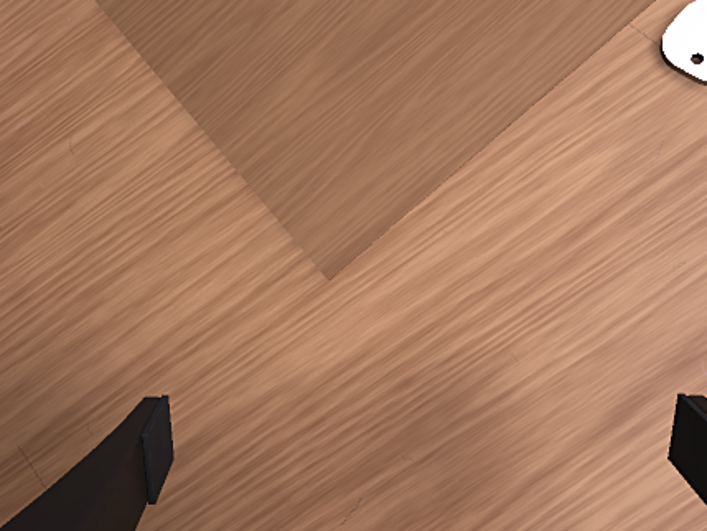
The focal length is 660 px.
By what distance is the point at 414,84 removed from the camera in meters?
0.226

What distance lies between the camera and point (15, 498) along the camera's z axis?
0.221 metres

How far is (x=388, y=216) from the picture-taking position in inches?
8.57

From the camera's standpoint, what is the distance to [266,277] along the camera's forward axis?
222mm

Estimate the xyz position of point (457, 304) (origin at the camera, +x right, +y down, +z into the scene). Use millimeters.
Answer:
(32, 12, 208)

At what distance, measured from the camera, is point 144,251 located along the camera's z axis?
0.233 meters

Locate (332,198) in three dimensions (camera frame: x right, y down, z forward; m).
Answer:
(-0.007, -0.023, 0.223)

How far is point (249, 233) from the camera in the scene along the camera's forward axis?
0.227 metres

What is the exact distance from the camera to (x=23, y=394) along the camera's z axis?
22.9 cm

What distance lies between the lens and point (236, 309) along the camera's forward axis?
22.1 centimetres

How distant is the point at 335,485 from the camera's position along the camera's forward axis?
20.3 centimetres

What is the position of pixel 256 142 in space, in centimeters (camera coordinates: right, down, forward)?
(-3.5, -4.4, 23.3)

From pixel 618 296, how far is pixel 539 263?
0.024 metres
